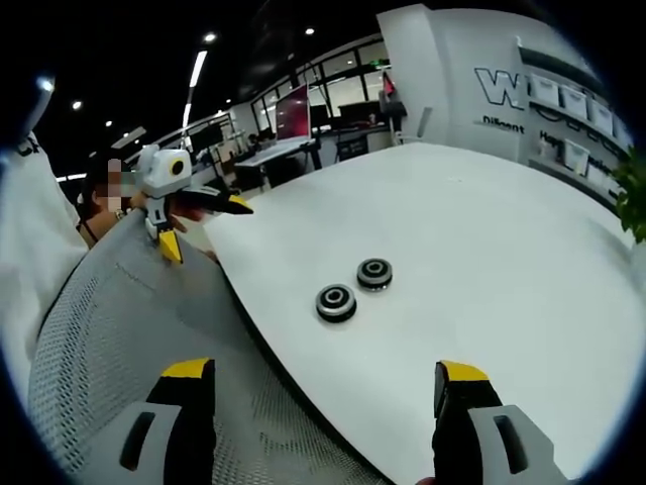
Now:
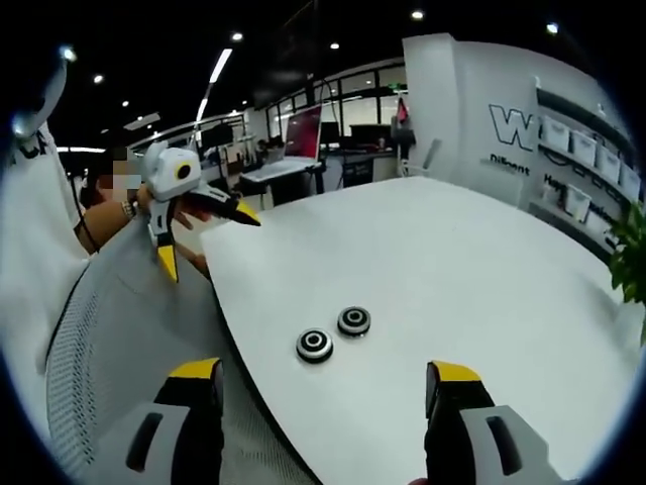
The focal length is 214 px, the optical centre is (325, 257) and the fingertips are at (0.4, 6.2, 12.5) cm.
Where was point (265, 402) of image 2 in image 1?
[290, 375]
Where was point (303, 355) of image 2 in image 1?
[324, 313]
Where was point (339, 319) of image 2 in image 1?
[359, 272]
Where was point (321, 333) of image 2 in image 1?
[342, 289]
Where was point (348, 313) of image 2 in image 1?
[367, 265]
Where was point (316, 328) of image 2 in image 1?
[336, 285]
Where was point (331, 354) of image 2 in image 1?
[354, 310]
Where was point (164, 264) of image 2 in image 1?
[165, 248]
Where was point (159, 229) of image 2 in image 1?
[158, 220]
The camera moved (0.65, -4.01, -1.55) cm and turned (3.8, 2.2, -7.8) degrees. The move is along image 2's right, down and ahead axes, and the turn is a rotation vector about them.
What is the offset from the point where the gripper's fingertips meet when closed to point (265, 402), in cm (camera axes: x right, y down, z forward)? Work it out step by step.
Same point in image 1: (290, 375)
Lens distortion: too large to triangulate
Depth by eye ≈ 18.7 cm
Right of the camera ≈ -6.5 cm
Down from the camera ≈ 15.8 cm
Offset = (right, down, depth) − fingertips = (-6.5, 15.8, 18.7) − (0.4, 6.2, 12.5) = (-6.9, 9.6, 6.2) cm
Between the fingers? no
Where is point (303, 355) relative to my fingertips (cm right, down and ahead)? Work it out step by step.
Same point in image 1: (324, 313)
Lens distortion: too large to triangulate
Depth by eye ≈ 23.0 cm
Right of the camera ≈ -2.6 cm
Down from the camera ≈ 11.4 cm
Offset = (right, down, depth) − fingertips = (-2.6, 11.4, 23.0) − (0.4, 6.2, 12.5) = (-3.0, 5.2, 10.5) cm
Between the fingers? no
